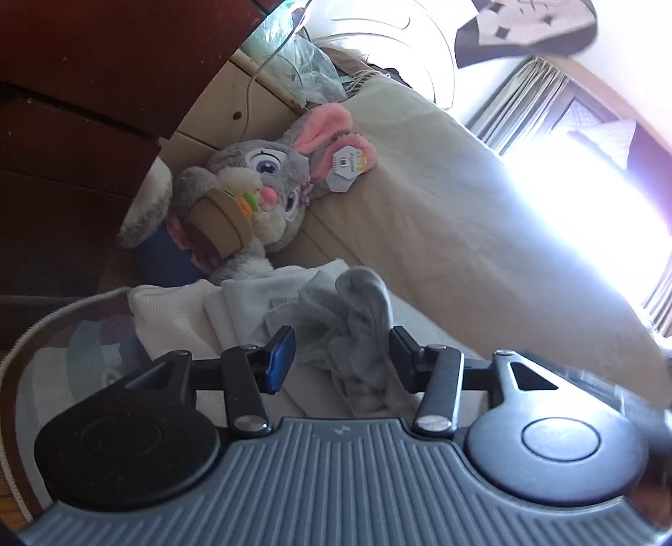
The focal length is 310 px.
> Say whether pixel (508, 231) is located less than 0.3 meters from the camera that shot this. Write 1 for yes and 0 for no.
0
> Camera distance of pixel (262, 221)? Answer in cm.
approximately 48.3 centimeters
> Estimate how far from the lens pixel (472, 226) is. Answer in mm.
approximately 560 millimeters
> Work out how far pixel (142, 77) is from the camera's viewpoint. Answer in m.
approximately 0.157 meters
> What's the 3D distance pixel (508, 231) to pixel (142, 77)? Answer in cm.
approximately 60.9 centimeters
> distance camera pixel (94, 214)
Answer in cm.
approximately 21.2 centimeters
